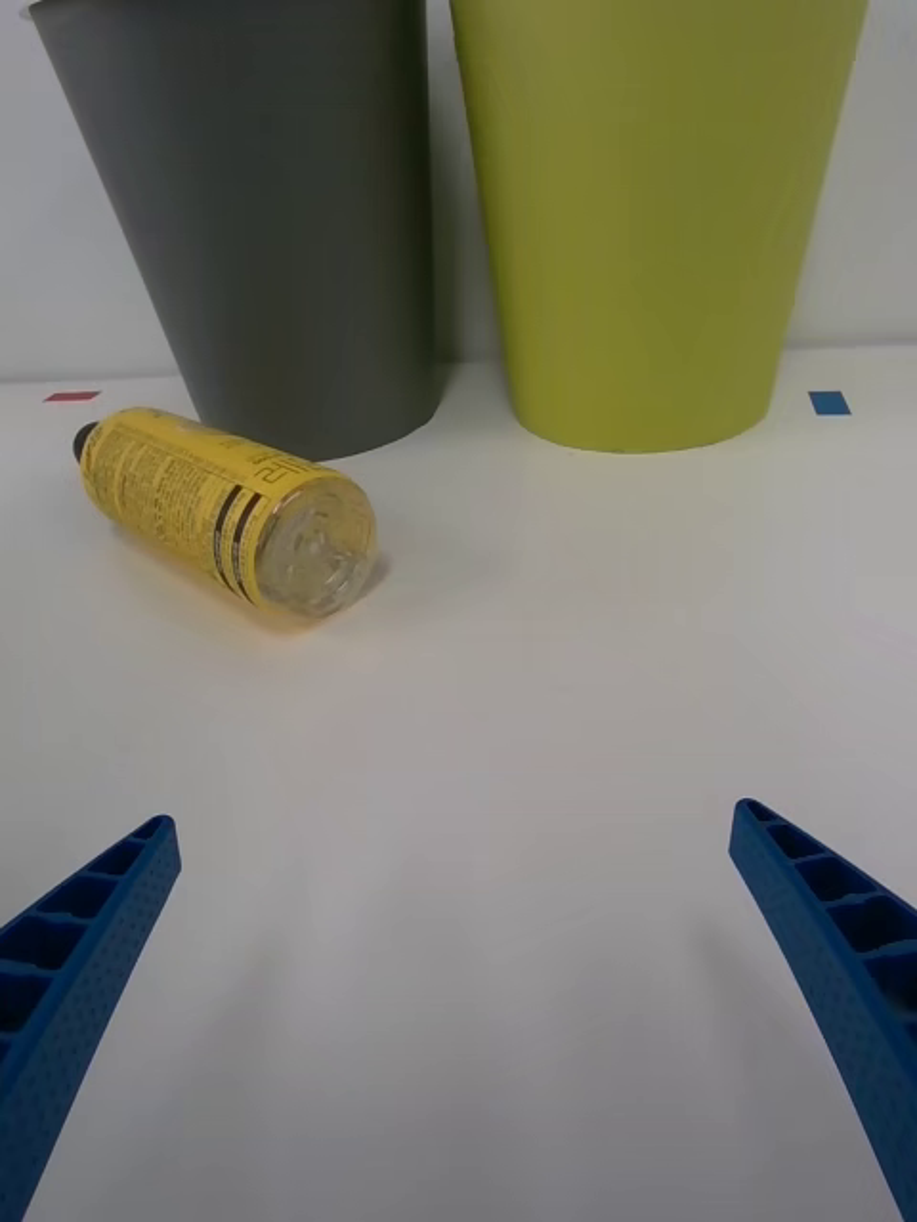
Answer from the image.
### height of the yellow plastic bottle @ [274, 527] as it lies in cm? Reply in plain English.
It stands 6.6 cm high.

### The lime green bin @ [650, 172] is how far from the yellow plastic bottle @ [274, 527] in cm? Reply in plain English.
Best guess: 22.9 cm.

